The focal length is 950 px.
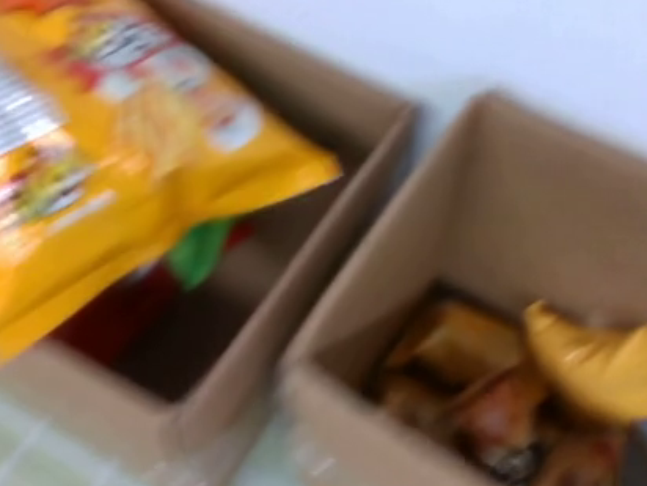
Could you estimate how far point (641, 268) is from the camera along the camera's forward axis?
473 millimetres

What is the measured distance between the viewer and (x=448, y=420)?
1.682ft

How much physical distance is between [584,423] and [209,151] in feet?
0.832

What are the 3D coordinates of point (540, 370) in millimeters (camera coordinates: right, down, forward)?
(120, 70, 530)

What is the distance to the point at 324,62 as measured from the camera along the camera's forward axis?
19.94 inches

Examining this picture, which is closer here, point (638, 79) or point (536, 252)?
point (638, 79)

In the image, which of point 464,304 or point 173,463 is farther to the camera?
point 464,304

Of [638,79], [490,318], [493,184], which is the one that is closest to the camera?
[638,79]

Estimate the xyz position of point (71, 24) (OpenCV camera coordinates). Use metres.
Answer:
(-0.115, -0.100, 0.435)

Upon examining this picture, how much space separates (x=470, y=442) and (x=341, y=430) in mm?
151

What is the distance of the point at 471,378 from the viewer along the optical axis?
532 mm

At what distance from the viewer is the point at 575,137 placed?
0.437 m

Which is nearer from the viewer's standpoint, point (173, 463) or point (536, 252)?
point (173, 463)

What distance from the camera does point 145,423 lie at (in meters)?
0.409

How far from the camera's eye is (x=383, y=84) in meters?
0.504

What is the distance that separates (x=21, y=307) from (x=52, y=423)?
168 millimetres

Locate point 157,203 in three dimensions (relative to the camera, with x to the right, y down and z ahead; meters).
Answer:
(-0.074, -0.018, 0.423)

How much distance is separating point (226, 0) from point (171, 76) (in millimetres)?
98

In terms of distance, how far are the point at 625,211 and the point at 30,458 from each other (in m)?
0.350

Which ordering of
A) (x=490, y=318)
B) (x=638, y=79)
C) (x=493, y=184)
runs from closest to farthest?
1. (x=638, y=79)
2. (x=493, y=184)
3. (x=490, y=318)

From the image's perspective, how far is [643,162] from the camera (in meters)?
0.428

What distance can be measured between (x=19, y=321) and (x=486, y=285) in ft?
0.892

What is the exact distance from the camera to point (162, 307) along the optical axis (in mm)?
585
